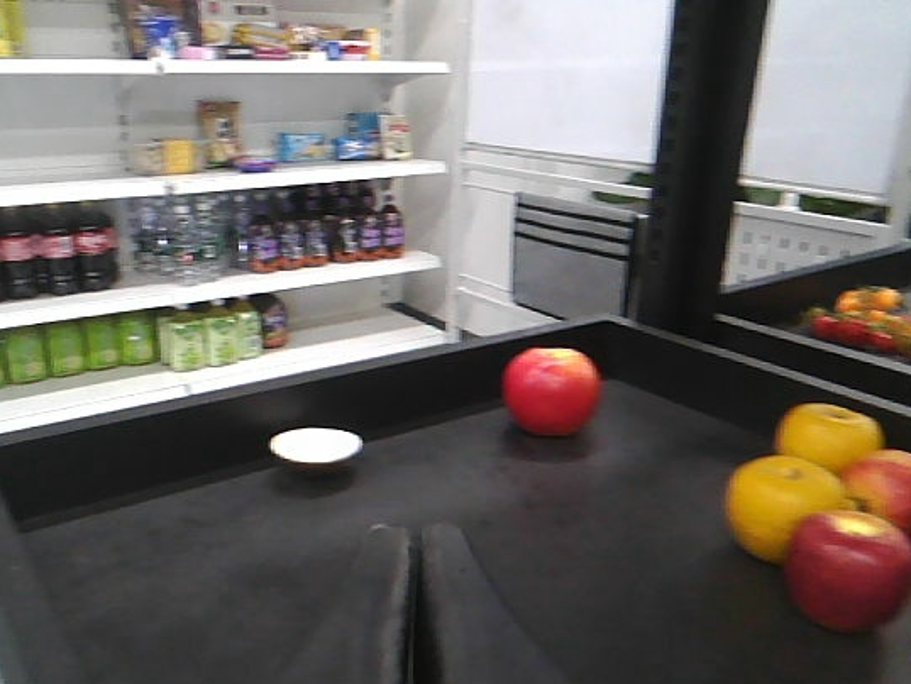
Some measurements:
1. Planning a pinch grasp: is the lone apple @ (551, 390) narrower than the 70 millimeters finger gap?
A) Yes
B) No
B) No
